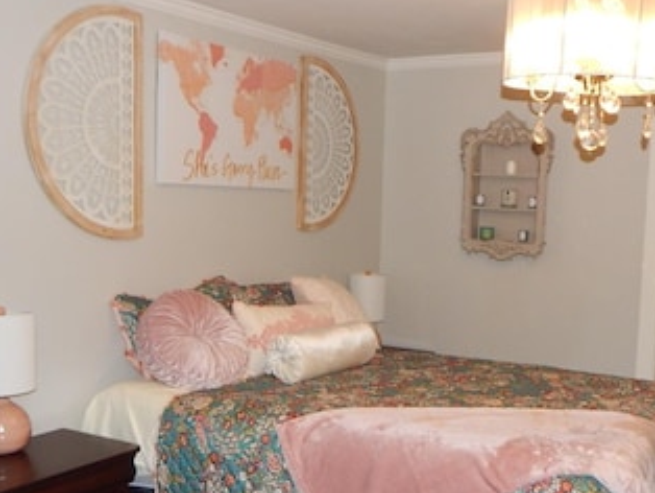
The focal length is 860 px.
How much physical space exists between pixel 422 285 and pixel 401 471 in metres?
2.62

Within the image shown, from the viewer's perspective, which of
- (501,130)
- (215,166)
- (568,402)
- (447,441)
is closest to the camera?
(447,441)

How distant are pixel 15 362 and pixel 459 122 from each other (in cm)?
303

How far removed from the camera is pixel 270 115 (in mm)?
4438

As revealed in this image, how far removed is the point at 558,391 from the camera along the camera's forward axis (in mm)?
3424

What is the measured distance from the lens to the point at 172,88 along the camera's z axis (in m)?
3.90

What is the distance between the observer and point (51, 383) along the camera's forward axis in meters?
3.44

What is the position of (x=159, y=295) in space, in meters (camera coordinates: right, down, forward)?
(-0.75, 0.22, 3.90)

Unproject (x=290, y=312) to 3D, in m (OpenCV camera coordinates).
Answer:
(-0.16, 0.30, 3.87)

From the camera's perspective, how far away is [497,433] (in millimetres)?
2717

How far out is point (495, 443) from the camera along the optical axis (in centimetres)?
263

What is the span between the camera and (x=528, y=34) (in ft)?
8.03

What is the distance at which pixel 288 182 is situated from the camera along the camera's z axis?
4616 millimetres

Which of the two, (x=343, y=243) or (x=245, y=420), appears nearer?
(x=245, y=420)

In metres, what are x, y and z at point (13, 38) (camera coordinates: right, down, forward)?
(-1.14, -0.75, 3.27)

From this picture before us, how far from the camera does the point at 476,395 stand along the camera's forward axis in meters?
3.34

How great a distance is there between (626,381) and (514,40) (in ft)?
5.88

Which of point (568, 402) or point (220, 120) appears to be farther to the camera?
point (220, 120)

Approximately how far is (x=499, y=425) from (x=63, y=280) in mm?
1811

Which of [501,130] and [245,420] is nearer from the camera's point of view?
[245,420]

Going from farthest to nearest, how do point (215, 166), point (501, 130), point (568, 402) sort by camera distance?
point (501, 130)
point (215, 166)
point (568, 402)

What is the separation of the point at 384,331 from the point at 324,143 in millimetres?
1316

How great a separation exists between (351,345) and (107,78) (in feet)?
4.97
